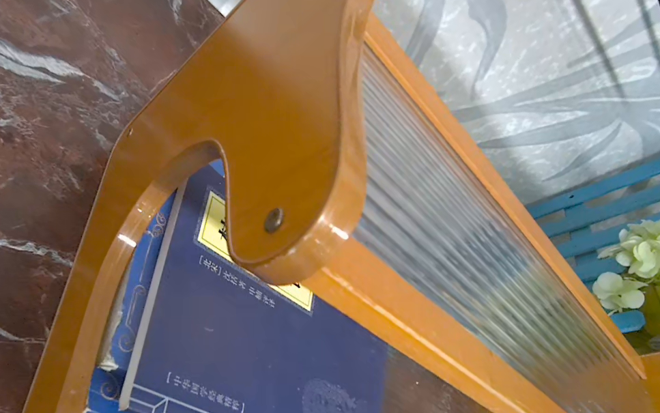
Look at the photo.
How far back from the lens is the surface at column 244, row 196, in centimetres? Approx. 13.0 cm
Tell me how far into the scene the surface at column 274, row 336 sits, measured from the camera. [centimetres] Approx. 25.2 cm
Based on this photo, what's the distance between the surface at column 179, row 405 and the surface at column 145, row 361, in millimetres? Approx. 25 mm
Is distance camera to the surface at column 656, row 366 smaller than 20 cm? No
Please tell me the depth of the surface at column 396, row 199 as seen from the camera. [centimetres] Approx. 18.3 cm
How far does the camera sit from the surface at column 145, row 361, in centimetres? Approx. 18.5 cm
